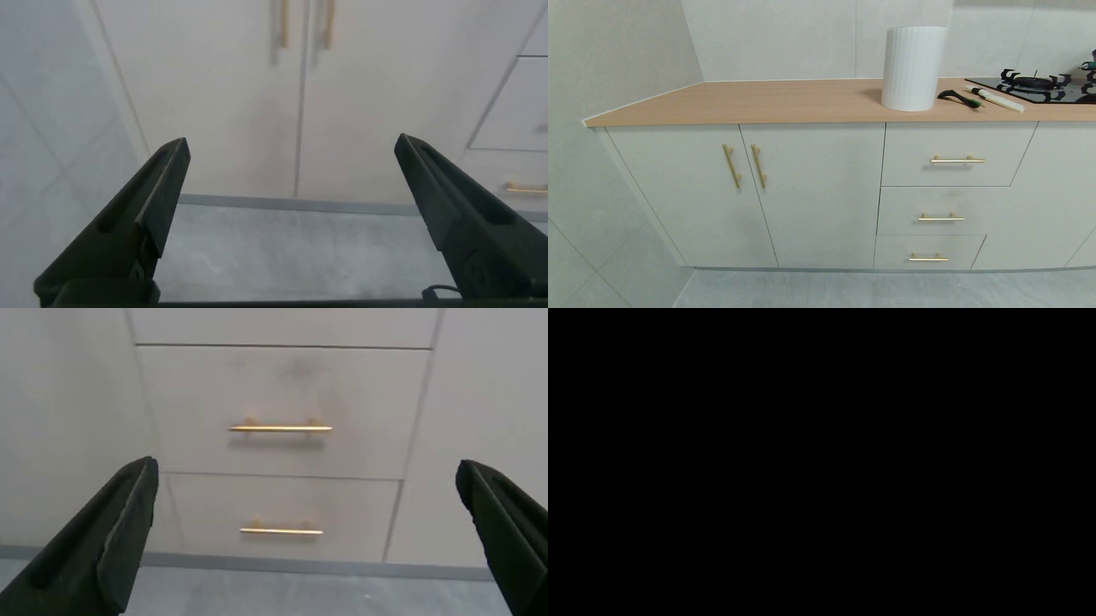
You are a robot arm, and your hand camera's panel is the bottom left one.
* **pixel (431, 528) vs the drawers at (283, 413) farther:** pixel (431, 528)
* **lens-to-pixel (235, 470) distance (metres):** 0.691
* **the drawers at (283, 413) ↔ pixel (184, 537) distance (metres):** 0.375
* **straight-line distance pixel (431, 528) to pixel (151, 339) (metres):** 0.587
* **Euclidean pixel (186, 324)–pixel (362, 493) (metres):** 0.400
